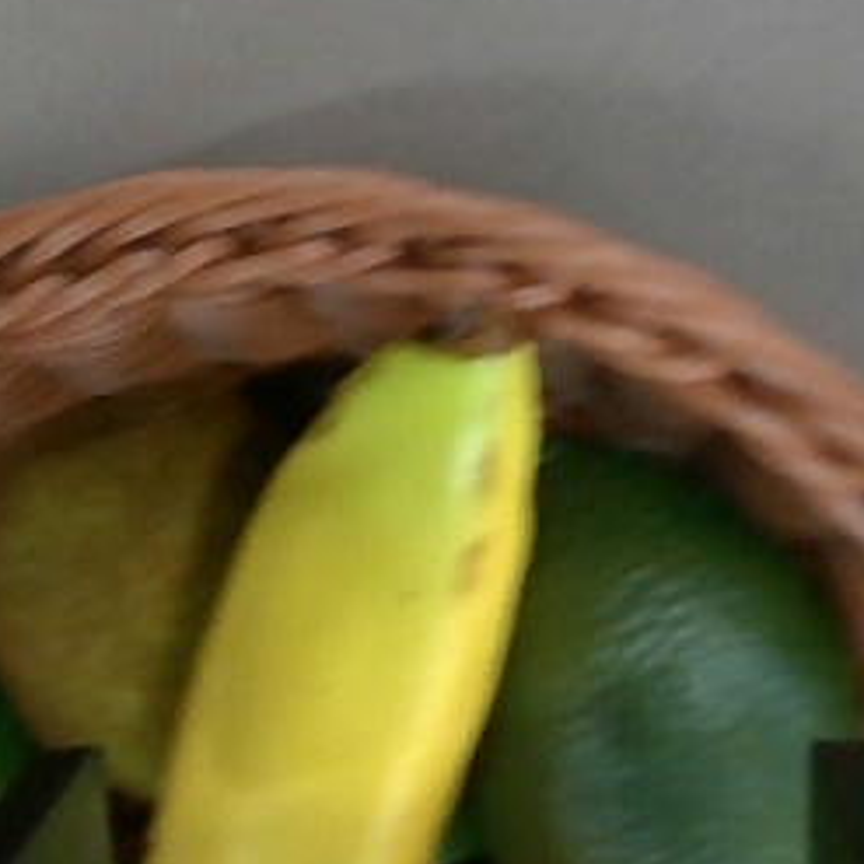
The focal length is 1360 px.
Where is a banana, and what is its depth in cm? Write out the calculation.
Pixel: (355, 641)
Edges: (185, 702), (465, 764)
Size in the image = √((465 − 185)² + (764 − 702)²) = 287 px
Real size ≈ 3.7 cm
Distance = focal length × real size ÷ size in the image = 1360 × 3.7 ÷ 287 = 17.5 cm
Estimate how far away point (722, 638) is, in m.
0.191
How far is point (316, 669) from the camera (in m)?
0.168
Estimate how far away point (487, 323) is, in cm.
17.8
